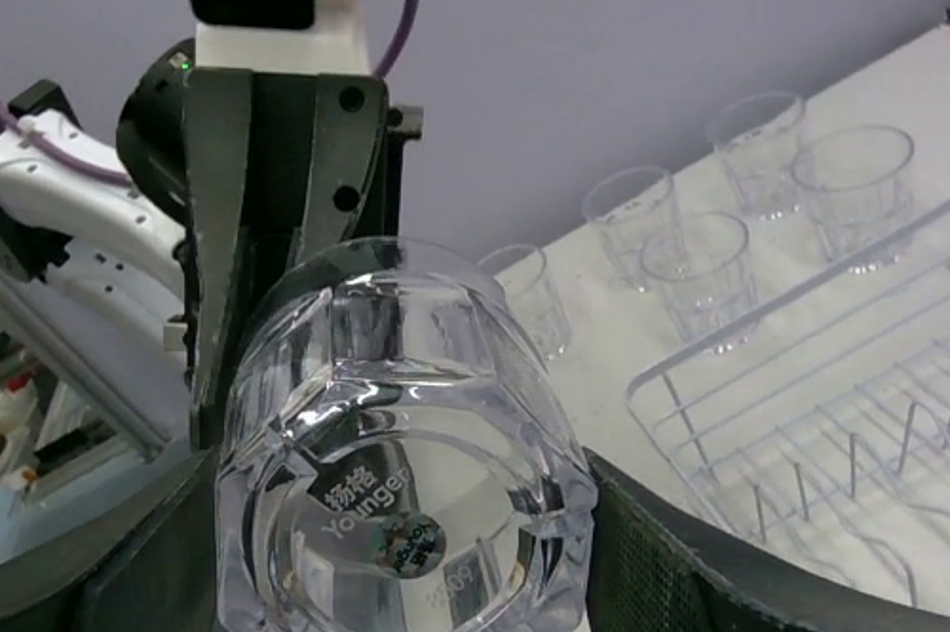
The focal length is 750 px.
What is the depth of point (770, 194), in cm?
68.7
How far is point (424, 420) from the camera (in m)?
0.125
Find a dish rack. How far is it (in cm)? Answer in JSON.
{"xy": [835, 441], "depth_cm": 50.5}
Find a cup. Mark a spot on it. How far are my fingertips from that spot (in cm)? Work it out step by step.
Where the fingertips would meet: pixel (397, 437), depth ≈ 14.9 cm
Cup: pixel (755, 135), depth ≈ 69.9 cm
Ahead = object depth - fingertip depth = 69.9 - 14.9 = 55.0 cm
Right of the fingertips ≈ 33.1 cm
Down from the fingertips ≈ -21.8 cm
Total distance = √(ahead² + right² + down²) = √(55.0² + 33.1² + (-21.8)²) = 67.8 cm
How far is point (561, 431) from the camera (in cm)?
12.9
